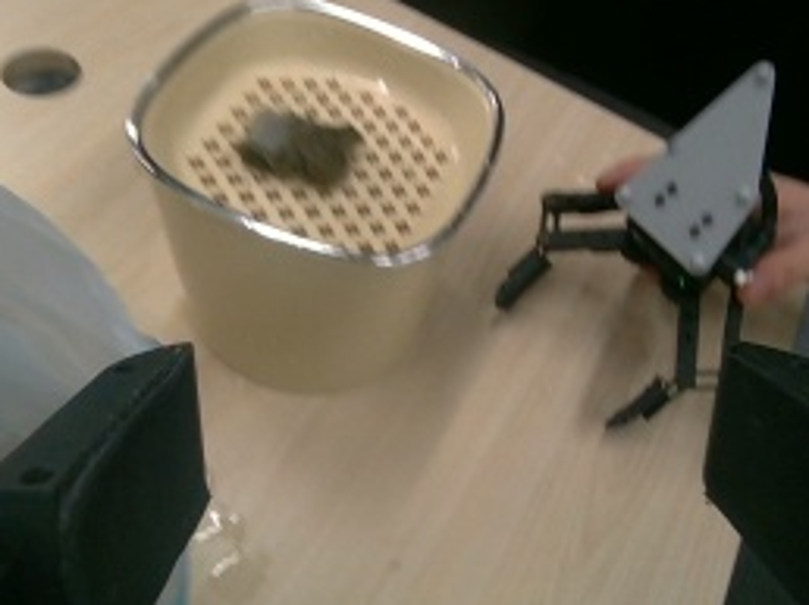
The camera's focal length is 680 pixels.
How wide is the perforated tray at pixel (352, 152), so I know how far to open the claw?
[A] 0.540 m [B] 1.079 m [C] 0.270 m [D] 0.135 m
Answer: [D]
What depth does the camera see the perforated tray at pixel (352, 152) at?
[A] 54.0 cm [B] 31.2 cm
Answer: [B]
